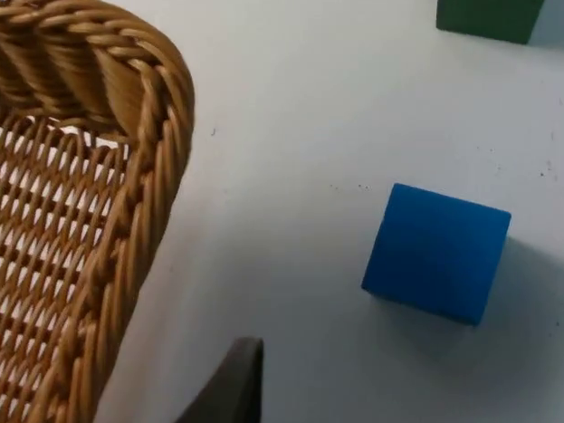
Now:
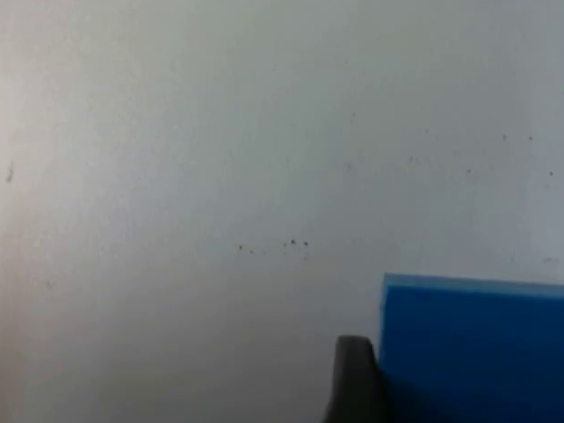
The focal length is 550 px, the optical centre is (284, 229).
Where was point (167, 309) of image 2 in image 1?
[290, 215]
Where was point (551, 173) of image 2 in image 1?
[502, 172]
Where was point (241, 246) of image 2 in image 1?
[334, 188]
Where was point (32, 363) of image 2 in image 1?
[211, 233]
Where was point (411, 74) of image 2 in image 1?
[439, 113]
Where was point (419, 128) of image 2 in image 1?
[439, 141]
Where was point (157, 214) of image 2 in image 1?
[292, 166]
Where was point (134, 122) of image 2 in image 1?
[288, 117]
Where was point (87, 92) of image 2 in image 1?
[265, 98]
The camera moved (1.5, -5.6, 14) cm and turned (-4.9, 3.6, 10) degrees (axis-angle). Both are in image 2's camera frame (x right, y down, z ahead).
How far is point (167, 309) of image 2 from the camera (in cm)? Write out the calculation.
In image 1: (290, 215)
Lens distortion: small
With the camera's turn undone = (290, 215) rotated by (4.9, -3.6, -10) degrees = (249, 170)
Shift in y = 170 - 309 = -139 px
Pixels from centre = 170 - 229 = -59 px
Depth = (focal length * move down - pixels from centre * move ahead) / shift = (550 * (-5.6) - (-59) * 14) / (-139) = (-3080 - (-826)) / (-139) = -2254 / (-139) = 16.2 cm
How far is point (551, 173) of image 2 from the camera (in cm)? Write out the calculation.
In image 1: (502, 172)
Lens distortion: small
With the camera's turn undone = (502, 172) rotated by (4.9, -3.6, -10) degrees = (449, 92)
Shift in x = 449 - 551 = -102 px
Pixels from centre = 449 - 284 = 165 px
Depth = (focal length * move right - pixels from centre * move ahead) / shift = (550 * 1.5 - 165 * 14) / (-102) = (825 - 2310) / (-102) = -1485 / (-102) = 14.6 cm
